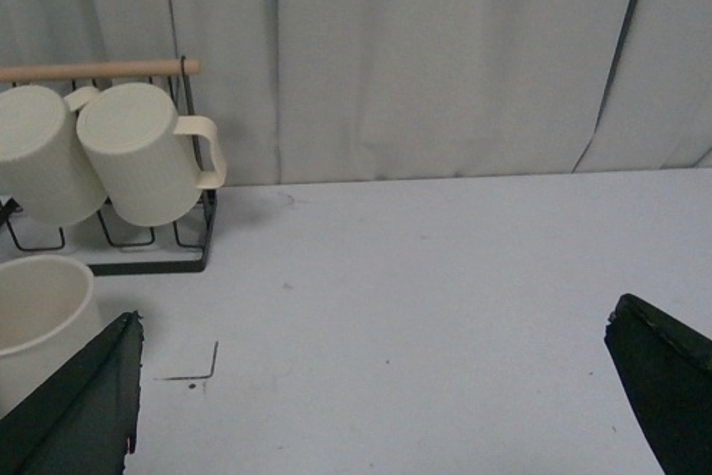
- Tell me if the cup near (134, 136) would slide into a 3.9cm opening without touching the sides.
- No.
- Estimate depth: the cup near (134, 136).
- 0.420m or so.
